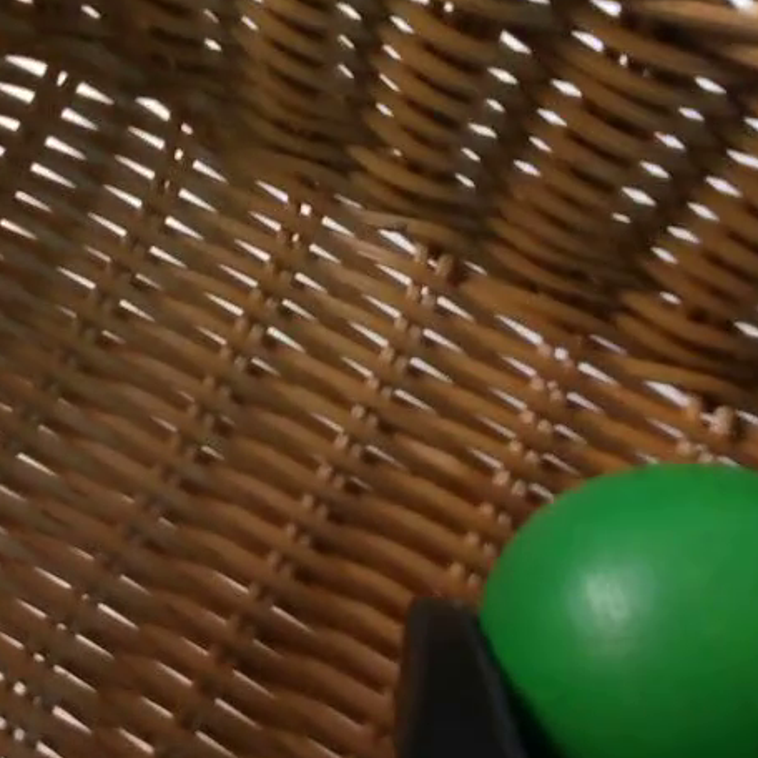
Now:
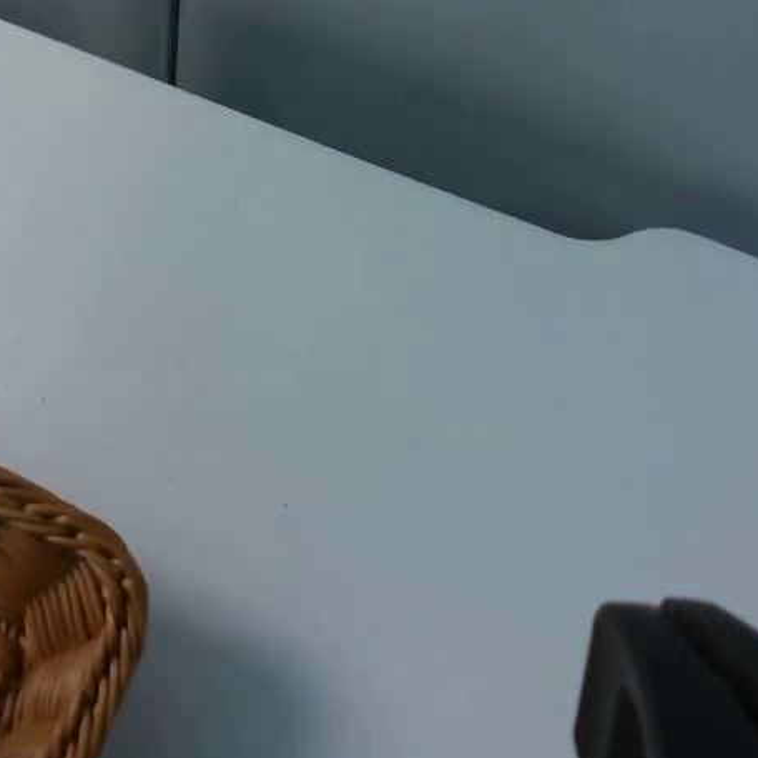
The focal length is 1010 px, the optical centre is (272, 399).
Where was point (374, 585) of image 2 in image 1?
out of view
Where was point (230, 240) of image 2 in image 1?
out of view
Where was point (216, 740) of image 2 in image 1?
out of view
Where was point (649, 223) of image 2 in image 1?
out of view
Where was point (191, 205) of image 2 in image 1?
out of view
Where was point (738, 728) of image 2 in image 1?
on the gripper
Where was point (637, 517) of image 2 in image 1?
out of view
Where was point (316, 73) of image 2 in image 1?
out of view
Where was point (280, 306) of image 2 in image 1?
out of view
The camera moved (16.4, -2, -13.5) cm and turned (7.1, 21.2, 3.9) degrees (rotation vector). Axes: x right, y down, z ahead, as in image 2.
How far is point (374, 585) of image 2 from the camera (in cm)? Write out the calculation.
Match in image 1: out of view, so can't triangulate
Depth ≈ 40.4 cm
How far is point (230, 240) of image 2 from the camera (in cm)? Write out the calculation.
Match in image 1: out of view, so can't triangulate
Depth ≈ 46.2 cm
